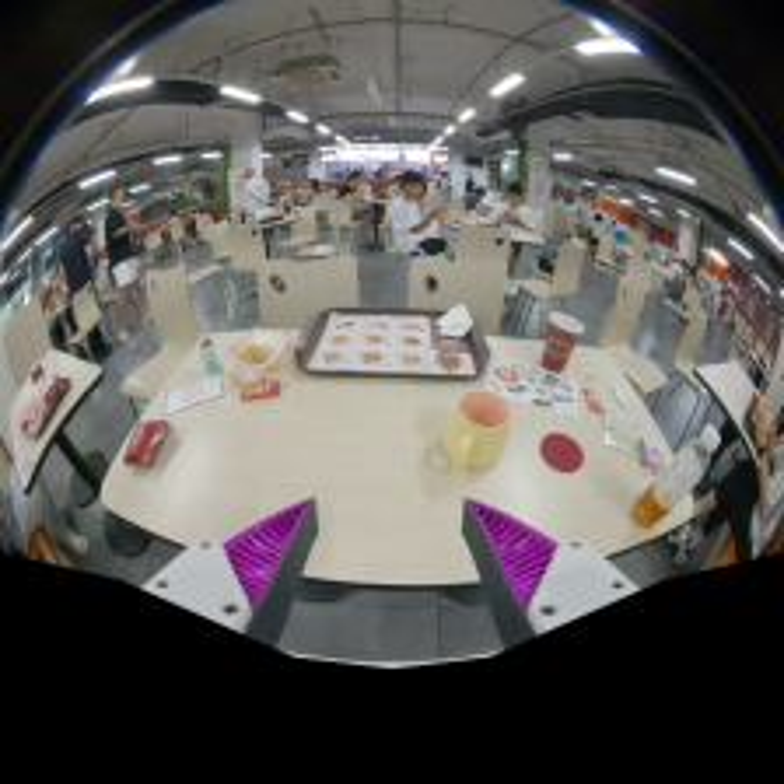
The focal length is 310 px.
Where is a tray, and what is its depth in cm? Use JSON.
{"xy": [386, 344], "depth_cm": 73.1}
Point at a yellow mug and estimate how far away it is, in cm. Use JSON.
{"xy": [477, 428], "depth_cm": 41.6}
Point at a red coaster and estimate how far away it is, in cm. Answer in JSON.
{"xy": [561, 453], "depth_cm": 48.8}
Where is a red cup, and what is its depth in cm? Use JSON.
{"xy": [565, 341], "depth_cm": 61.2}
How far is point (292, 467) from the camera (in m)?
0.463
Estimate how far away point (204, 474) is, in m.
0.434
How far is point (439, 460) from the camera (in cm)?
48.2
